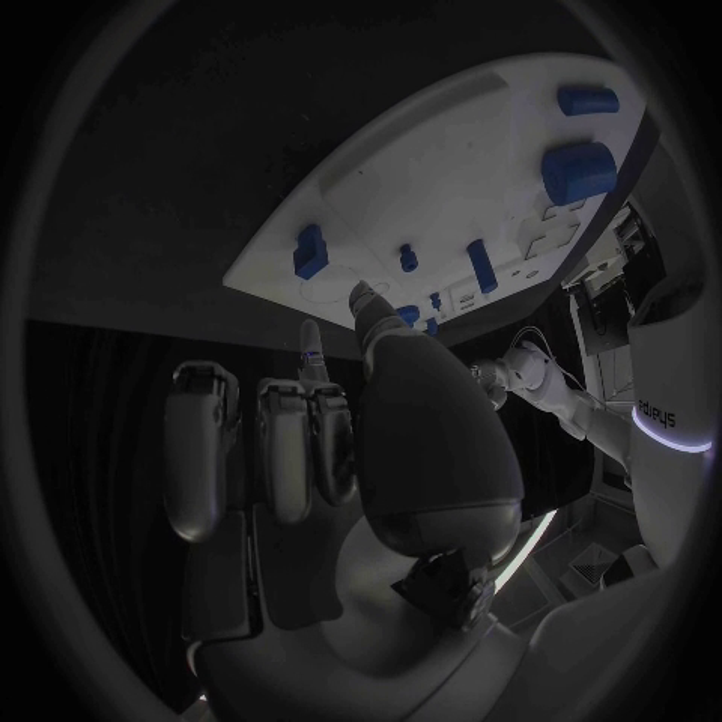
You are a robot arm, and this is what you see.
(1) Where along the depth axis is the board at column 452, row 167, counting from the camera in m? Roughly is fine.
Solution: 0.09m
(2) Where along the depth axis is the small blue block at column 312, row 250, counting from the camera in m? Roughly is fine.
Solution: 0.12m
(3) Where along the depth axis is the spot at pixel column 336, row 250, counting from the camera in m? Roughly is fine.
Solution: 0.16m
